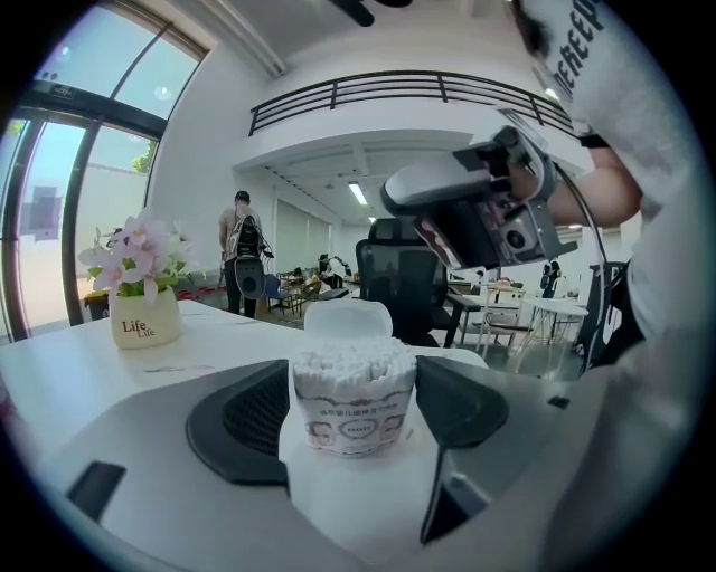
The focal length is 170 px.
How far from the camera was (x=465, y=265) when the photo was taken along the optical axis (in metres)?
0.132

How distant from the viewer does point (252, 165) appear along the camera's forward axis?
6.939 feet

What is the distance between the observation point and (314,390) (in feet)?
0.226

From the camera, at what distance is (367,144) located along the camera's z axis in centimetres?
208.0

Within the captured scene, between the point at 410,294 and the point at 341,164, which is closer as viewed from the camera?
the point at 410,294

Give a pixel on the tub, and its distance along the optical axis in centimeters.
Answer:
(352, 391), 6.7 centimeters

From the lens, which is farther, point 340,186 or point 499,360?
point 340,186

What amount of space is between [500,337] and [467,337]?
0.620 metres

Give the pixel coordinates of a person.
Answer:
(231,228)

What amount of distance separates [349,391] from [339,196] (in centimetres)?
462.9

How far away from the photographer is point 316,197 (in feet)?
13.809

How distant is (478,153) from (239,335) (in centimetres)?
36.7

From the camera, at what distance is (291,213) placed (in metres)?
3.753

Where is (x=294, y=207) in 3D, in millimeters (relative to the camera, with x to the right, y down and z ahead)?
(-1481, -1802, 3831)

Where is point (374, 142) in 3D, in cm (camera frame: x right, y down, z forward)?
(27.9, -199.1, 201.8)

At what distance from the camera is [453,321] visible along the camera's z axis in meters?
0.778

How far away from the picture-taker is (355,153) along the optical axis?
2.111m

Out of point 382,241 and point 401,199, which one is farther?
point 382,241

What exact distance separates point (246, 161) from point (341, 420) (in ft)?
10.264
